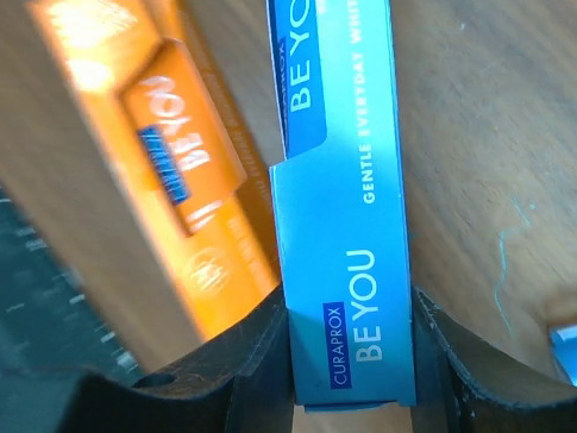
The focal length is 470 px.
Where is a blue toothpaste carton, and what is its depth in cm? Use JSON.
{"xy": [338, 183], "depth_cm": 11.8}
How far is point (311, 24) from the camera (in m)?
0.118
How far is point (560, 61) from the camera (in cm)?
17.3
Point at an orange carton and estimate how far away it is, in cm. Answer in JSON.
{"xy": [118, 29], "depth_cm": 16.8}
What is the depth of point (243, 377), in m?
0.075
